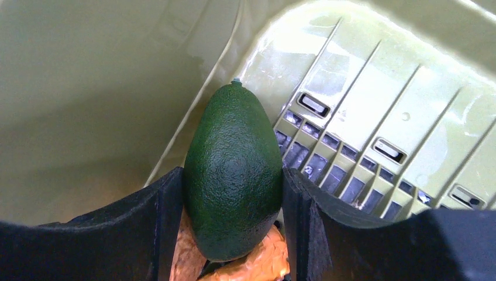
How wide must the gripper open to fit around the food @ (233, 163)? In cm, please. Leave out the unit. 5.1
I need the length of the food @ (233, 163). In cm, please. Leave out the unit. 9.8
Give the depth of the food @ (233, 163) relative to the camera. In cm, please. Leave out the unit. 12.2
